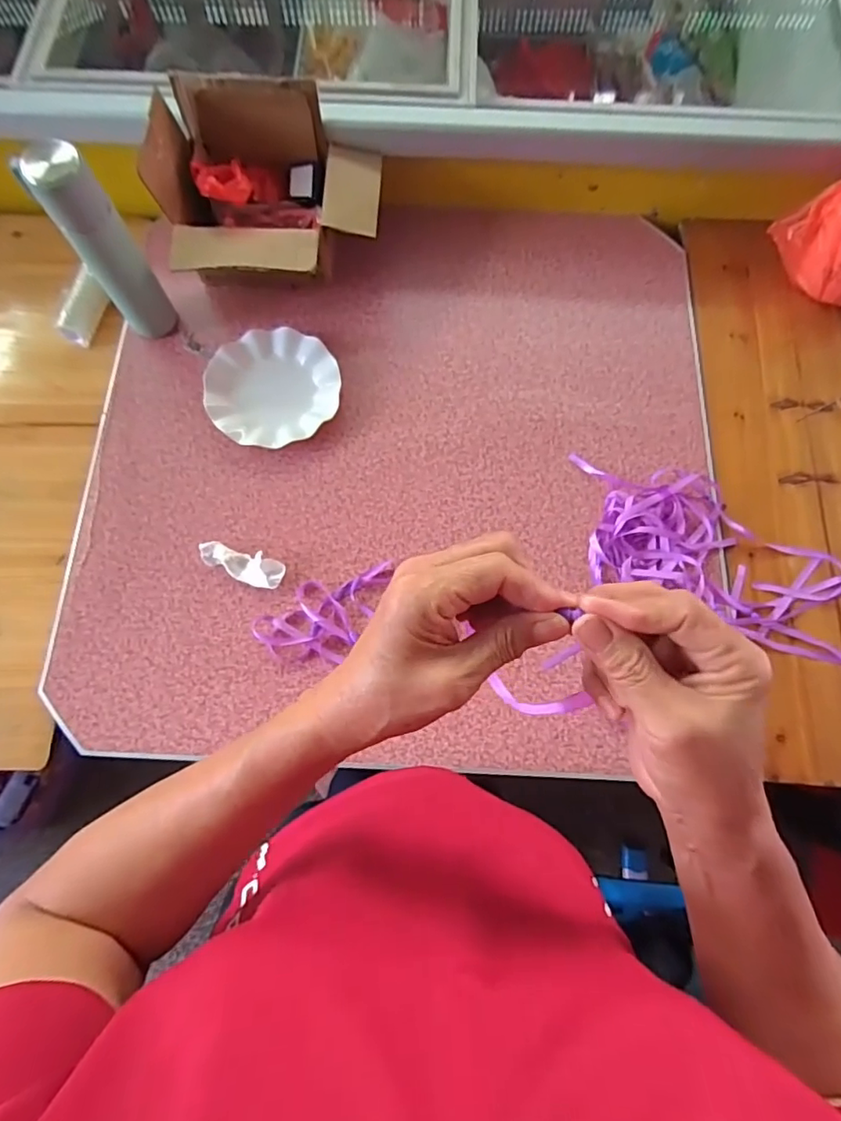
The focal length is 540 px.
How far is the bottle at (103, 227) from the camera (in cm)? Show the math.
Edges: (32, 144), (166, 336)
Real size ≈ 29.2 cm
Size in pixels = √((166 - 32)² + (336 - 144)²) = 234 px
Distance from the camera = focal length × real size / size in pixels = 540 × 29.2 / 234 = 67.4 cm
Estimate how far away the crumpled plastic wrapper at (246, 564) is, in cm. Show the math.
Edges: (198, 546), (283, 579)
Real size ≈ 11.7 cm
Size in pixels = √((283 - 198)² + (579 - 546)²) = 91 px
Distance from the camera = focal length × real size / size in pixels = 540 × 11.7 / 91 = 69.4 cm
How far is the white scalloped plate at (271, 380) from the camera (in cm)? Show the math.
Edges: (203, 386), (342, 386)
Real size ≈ 19.6 cm
Size in pixels = 342 - 203 = 139 px
Distance from the camera = focal length × real size / size in pixels = 540 × 19.6 / 139 = 76.1 cm
